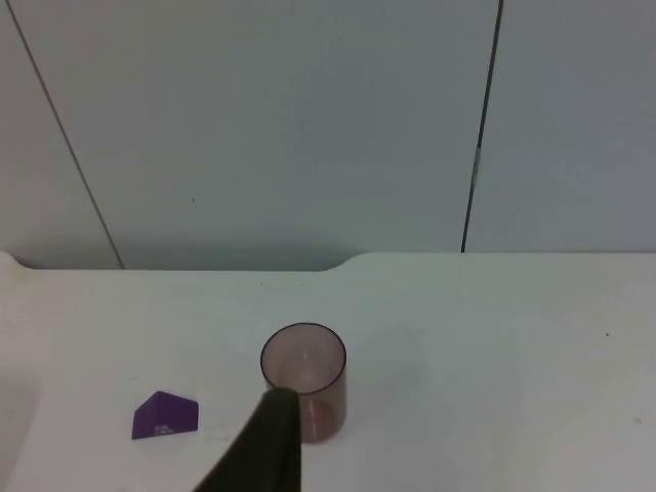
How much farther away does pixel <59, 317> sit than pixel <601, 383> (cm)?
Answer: 10 cm
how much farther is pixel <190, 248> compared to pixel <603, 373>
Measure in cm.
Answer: 14 cm
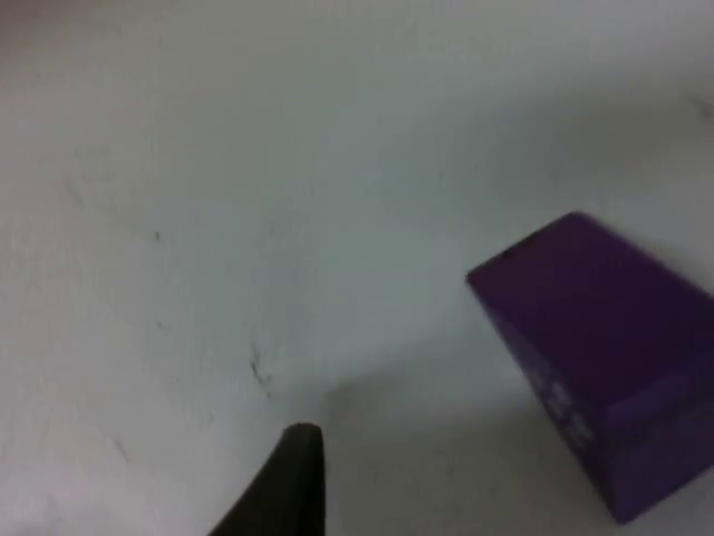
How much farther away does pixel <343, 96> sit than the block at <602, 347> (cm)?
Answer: 2 cm
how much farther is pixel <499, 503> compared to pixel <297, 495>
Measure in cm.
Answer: 4 cm
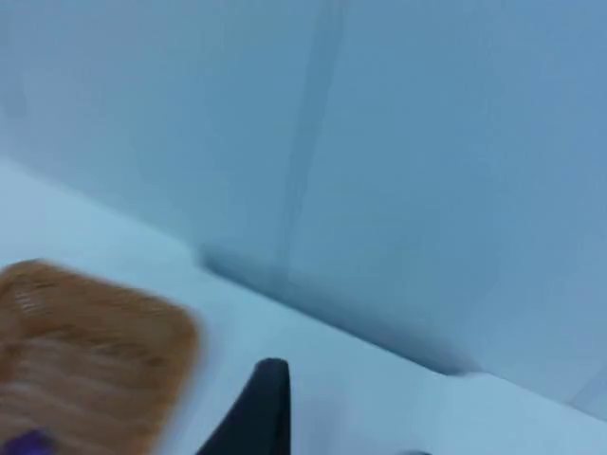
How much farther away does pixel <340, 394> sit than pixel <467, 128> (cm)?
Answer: 20 cm
